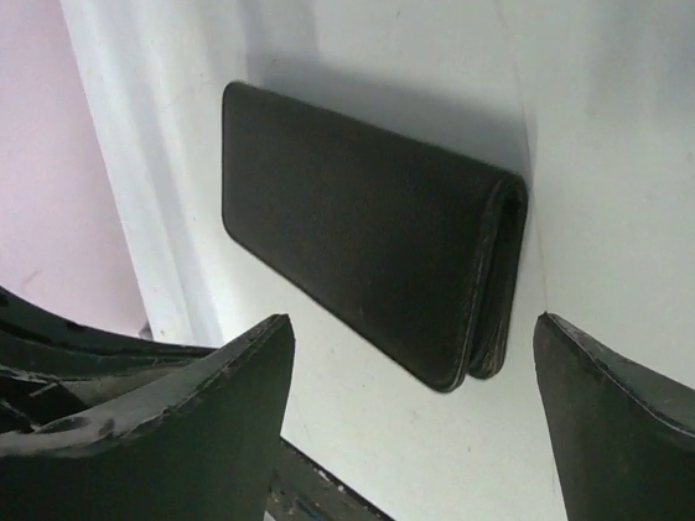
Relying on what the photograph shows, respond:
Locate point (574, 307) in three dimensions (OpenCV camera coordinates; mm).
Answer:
(89, 18, 198)

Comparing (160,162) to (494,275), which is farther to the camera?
(160,162)

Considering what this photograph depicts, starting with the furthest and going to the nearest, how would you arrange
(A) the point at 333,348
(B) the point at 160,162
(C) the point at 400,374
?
(B) the point at 160,162 → (A) the point at 333,348 → (C) the point at 400,374

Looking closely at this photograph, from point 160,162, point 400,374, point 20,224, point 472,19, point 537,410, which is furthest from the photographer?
point 20,224

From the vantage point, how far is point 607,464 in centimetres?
8.7

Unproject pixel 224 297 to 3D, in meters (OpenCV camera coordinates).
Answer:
(-0.112, 0.035, 0.514)

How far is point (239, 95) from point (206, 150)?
13.3 cm

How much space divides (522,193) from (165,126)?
407mm

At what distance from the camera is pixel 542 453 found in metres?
0.234

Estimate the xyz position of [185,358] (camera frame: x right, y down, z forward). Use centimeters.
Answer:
(-8.0, 4.9, 27.9)

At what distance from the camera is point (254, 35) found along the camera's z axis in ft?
1.112

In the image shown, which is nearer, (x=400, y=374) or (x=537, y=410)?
(x=537, y=410)

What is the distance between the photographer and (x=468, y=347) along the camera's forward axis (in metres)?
0.219

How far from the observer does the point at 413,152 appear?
0.737 ft

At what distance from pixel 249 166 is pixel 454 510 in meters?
0.238

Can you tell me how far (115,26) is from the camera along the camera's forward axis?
1.807 feet

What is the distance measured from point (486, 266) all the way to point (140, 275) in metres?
0.647

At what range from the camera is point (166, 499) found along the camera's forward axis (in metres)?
0.077

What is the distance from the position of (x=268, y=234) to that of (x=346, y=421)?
14.8 centimetres

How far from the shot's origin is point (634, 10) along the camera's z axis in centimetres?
15.2

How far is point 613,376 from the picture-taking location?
0.091m

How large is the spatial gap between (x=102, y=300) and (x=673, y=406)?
85.0cm

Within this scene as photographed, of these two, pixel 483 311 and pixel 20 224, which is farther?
pixel 20 224
